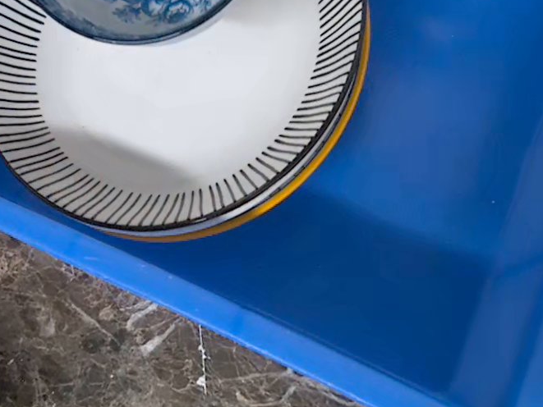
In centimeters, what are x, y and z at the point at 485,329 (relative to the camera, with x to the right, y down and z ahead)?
(9.7, 5.5, 25.6)

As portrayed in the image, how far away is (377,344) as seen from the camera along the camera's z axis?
28.1cm

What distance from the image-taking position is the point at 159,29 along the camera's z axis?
0.252 metres

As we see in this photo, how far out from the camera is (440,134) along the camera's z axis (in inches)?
12.01

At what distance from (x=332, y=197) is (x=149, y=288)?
5.04 inches

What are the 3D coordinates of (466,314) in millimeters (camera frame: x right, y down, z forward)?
(97, 53, 280)

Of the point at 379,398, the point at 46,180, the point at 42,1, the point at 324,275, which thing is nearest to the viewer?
the point at 379,398

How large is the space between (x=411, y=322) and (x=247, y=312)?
0.116 metres

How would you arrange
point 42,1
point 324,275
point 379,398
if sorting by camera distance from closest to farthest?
point 379,398, point 42,1, point 324,275

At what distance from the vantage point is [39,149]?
0.283m

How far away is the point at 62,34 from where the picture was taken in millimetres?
310

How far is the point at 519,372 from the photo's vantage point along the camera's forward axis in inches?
7.52

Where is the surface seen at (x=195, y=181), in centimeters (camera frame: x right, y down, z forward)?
(-3.9, -0.9, 27.8)

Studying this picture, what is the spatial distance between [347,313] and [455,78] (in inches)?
5.28

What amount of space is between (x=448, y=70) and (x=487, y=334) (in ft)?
0.454

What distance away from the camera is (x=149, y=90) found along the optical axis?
29.9 centimetres

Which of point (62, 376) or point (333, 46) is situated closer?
point (333, 46)

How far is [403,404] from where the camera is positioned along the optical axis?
0.616 feet

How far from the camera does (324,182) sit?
12.01 inches

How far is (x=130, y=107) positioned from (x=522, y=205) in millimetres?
205

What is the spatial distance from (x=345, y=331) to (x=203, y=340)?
7.7 cm

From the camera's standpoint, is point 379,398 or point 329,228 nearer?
point 379,398

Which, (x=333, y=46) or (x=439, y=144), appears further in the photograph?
(x=439, y=144)
